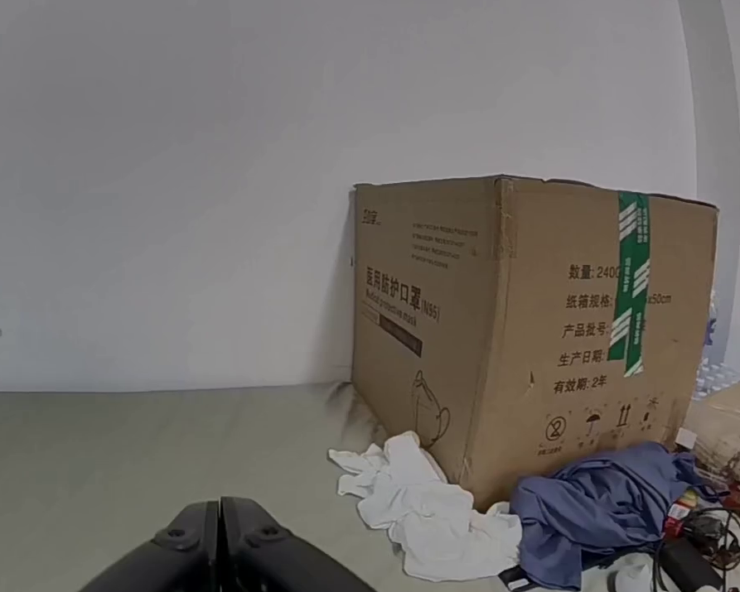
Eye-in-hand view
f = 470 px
1. If you measured from the camera, would pixel x=318, y=362 or pixel x=147, y=55 be closer? Tell me briefly.
Pixel x=147, y=55 is the nearer one.
2. What depth would a depth sensor at the camera report for pixel x=581, y=242? Use m. Tell me briefly.
Looks like 0.632m.
3. How much distance separates the camera from pixel x=451, y=310? Use m. Tell me briefly.
0.720m or so.
4. Compared with pixel x=217, y=388, is pixel x=483, y=300 farther from the camera? (yes/no)
No.
5. Is pixel x=376, y=218 nearer than 2m to the camera or not? (yes/no)
Yes.
